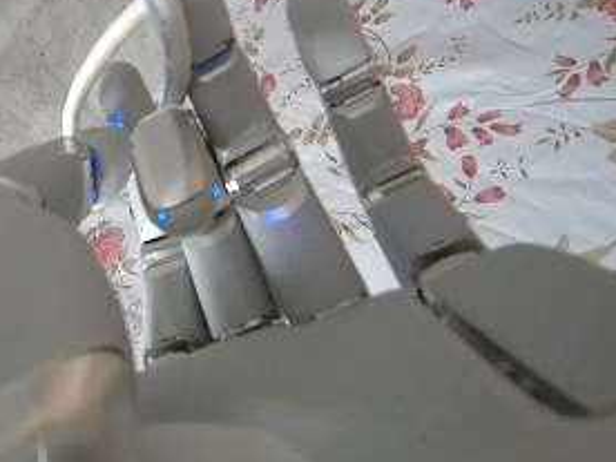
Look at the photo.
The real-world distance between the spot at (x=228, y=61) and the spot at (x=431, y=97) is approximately 19.9 inches.
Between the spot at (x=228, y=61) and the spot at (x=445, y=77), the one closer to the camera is the spot at (x=228, y=61).
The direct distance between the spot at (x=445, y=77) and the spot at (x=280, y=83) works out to 8.3 inches.
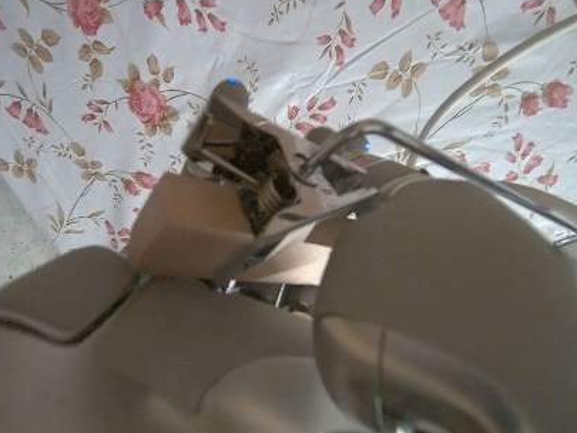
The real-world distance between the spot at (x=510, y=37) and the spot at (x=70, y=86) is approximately 22.8 inches.
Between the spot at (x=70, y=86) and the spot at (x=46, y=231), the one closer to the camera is the spot at (x=70, y=86).
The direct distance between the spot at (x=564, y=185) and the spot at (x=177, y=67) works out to 22.9 inches.
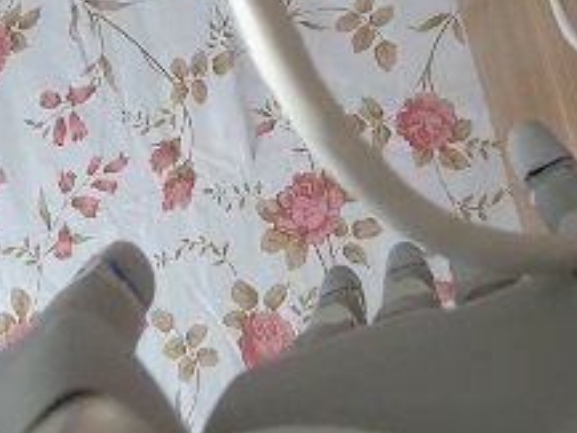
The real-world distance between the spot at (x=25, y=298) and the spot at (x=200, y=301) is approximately 6.4 inches.
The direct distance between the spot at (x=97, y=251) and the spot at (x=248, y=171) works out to 5.9 inches.
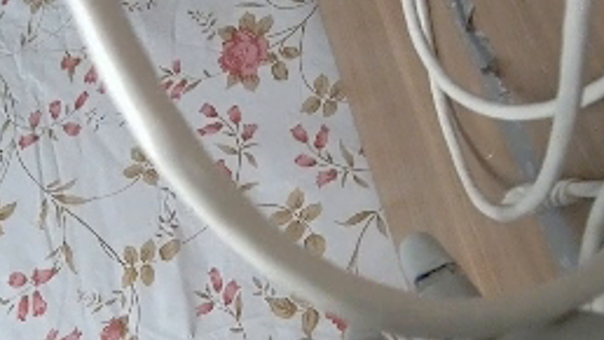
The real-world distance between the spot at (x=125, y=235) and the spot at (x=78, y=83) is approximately 7.9 inches.
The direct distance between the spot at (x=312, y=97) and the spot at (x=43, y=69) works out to 13.1 inches.
